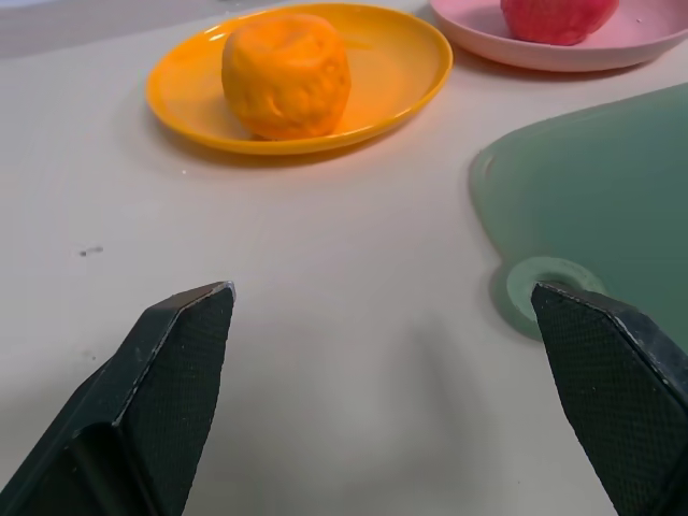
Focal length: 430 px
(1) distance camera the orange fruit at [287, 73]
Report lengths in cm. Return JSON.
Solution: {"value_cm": 20.2}
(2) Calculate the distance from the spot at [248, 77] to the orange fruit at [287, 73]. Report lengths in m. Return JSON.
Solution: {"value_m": 0.020}
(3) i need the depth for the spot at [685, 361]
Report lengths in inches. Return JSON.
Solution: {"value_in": 2.5}
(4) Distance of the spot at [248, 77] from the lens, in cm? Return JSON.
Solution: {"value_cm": 20.6}
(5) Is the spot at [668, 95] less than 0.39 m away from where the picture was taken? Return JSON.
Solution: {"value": true}
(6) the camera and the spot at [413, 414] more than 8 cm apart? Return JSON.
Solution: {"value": true}
